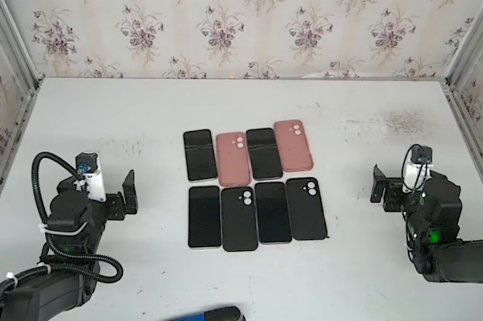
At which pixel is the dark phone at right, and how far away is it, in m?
(198, 144), 1.087 m
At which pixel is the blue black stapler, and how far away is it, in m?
(215, 320), 0.783 m
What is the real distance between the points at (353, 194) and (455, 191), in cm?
29.0
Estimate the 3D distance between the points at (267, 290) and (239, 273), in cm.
6.5
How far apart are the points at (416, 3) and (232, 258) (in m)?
0.78
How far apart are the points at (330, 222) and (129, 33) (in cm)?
70.3
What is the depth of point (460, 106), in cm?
125.6
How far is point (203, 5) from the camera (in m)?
1.15
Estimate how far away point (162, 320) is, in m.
0.81
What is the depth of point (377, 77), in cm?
127.7
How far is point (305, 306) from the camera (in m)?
0.85
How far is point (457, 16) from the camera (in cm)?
114.6
